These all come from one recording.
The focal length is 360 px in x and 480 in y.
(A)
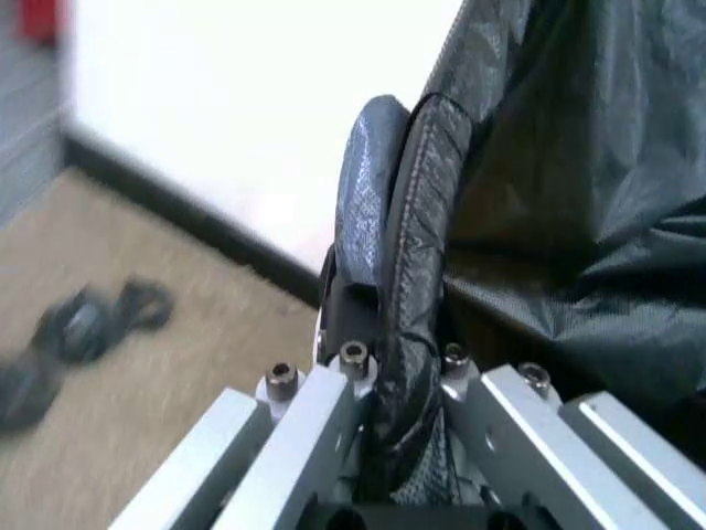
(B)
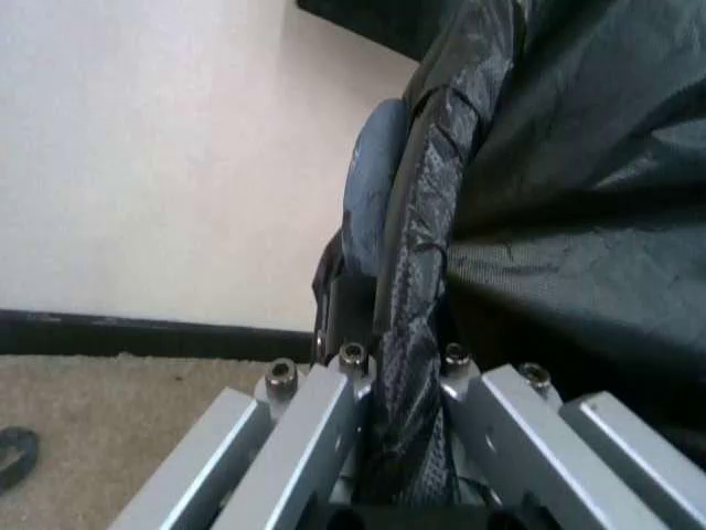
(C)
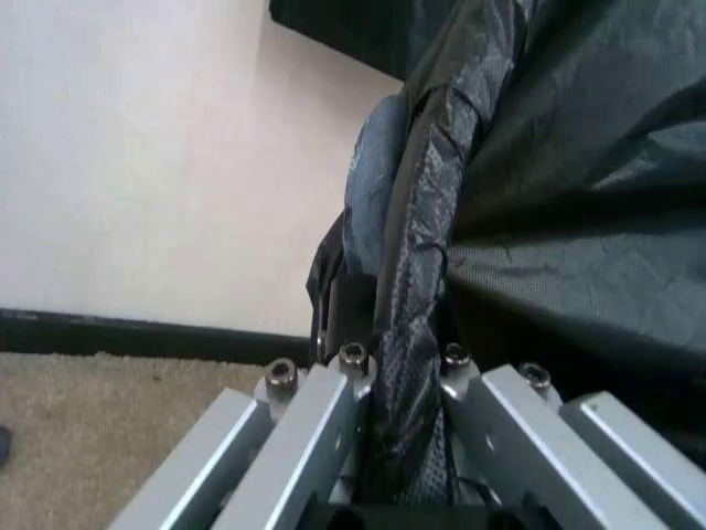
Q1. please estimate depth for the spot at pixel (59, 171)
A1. 38.9 cm

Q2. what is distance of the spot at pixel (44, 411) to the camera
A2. 43.5 cm

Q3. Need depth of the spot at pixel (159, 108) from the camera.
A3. 39.1 cm

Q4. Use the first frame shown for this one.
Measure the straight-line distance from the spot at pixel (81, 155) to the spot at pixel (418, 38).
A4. 45.9 cm

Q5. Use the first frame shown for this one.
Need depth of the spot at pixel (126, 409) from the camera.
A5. 38.0 cm

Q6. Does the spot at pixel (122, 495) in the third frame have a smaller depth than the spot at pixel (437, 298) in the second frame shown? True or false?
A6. false

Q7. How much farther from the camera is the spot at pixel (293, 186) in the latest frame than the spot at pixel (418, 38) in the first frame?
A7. 10.6 cm

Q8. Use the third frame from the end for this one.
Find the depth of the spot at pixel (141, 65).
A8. 42.6 cm

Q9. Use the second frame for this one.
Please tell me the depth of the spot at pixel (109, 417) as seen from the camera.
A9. 44.7 cm

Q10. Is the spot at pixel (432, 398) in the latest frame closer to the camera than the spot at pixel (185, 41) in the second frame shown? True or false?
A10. true

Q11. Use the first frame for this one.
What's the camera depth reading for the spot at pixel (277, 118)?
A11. 43.9 cm

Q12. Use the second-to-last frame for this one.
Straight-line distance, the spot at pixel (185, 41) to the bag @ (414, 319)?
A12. 36.3 cm

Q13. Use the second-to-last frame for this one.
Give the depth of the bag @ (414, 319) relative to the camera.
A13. 9.4 cm

